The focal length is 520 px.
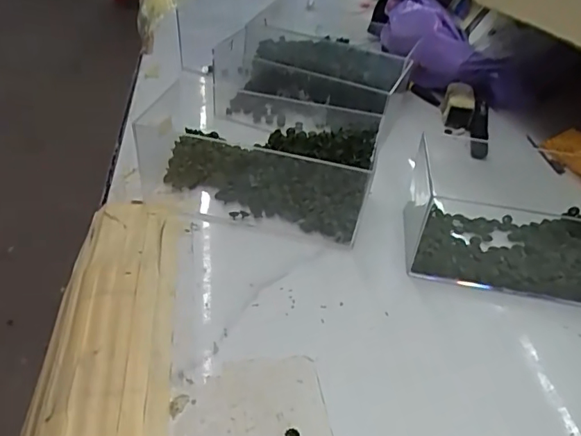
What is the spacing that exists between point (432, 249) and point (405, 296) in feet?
0.140

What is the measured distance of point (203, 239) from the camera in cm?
38.4

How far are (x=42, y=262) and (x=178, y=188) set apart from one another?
4.261ft

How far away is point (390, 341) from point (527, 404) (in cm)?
8.1

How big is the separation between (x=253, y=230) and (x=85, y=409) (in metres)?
0.183

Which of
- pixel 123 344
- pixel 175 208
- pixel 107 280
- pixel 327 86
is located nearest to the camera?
pixel 123 344

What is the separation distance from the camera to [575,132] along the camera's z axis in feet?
1.734

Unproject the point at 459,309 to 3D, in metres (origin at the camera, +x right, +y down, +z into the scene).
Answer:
(0.112, 0.061, 0.351)

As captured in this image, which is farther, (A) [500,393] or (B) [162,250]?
(B) [162,250]

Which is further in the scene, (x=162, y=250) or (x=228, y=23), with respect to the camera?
(x=228, y=23)

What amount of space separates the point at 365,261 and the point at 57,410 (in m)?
0.225

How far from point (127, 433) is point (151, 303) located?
8.8 cm

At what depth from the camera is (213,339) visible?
12.42 inches

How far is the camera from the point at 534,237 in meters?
0.410

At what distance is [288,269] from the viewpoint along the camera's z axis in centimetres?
37.1

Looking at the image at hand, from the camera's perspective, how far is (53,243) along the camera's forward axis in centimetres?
153.4

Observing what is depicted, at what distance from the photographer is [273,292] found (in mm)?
353

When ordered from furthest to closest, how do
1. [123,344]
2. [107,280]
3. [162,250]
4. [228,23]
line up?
[228,23] > [162,250] > [107,280] > [123,344]

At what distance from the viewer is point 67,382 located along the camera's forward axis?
0.278m

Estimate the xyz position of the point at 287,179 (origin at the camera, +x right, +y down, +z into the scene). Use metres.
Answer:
(-0.003, -0.031, 0.415)

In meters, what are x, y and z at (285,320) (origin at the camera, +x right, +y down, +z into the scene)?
(-0.003, 0.066, 0.335)

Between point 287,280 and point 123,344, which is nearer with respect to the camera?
point 123,344

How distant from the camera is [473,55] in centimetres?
56.9
